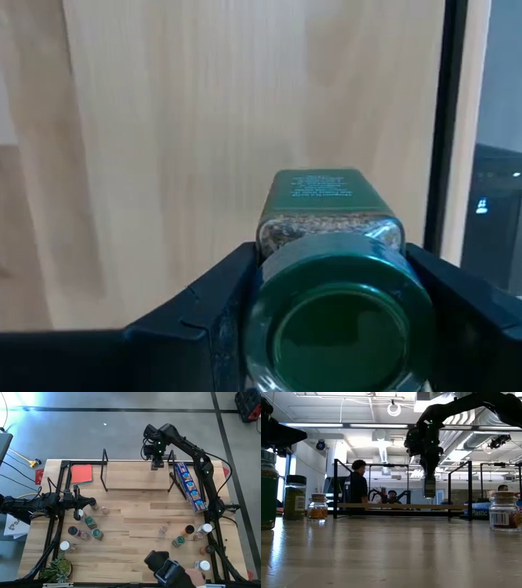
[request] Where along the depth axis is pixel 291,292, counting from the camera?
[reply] Maybe 2.8 inches.
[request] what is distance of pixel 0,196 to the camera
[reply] Estimated at 10.7 inches.
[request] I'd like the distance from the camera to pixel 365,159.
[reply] Approximately 7.4 inches.
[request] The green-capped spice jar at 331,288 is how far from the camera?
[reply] About 2.7 inches.
